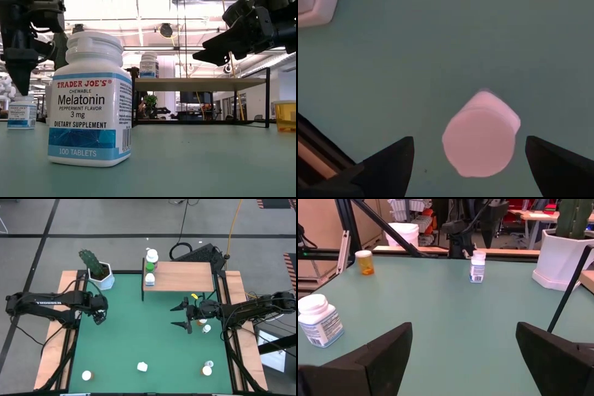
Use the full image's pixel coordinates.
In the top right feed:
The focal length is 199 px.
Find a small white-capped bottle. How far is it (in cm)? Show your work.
Location: (480, 141)
Edges: (457, 113), (507, 164)
Apparent size = sqrt((507 - 457)^2 + (164 - 113)^2) = 71 px
Physical size ≈ 4.1 cm
Distance = focal length * physical size / apparent size = 199 * 4.1 / 71 = 11.5 cm
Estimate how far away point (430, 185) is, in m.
0.207
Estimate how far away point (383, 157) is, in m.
0.079
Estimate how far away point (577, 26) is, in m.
0.165
